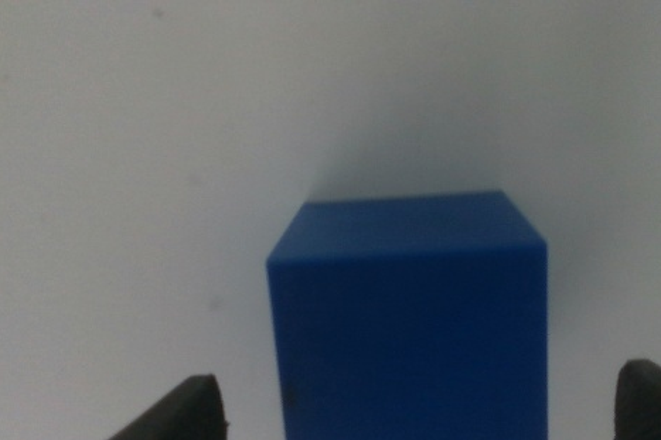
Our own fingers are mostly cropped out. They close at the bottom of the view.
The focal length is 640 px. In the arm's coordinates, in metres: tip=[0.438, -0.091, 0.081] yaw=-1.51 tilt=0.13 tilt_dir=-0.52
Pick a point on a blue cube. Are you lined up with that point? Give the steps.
Blue cube: pixel (412, 344)
Where the gripper would land: (420, 397)
Error right in the picture ~ -0.001 m
Error up in the picture ~ 0.011 m
Picture right, in the arm's axes = (cos(yaw), sin(yaw)) = (cos(-1.51), sin(-1.51)) = (0.061, -0.998)
Picture up, in the arm's axes = (-sin(yaw), cos(yaw)) = (0.998, 0.061)
Move = error right * picture right + error up * picture up = -0.001 * (0.061, -0.998) + 0.011 * (0.998, 0.061) = (0.011, 0.002) m
Goal = tip + move = (0.438, -0.091) + (0.011, 0.002) = (0.449, -0.089) m
Distance to move = sqrt(0.011**2 + 0.002**2) = 0.011 m
Lined up (within 0.02 m)? 0.011 < 0.02, so yes
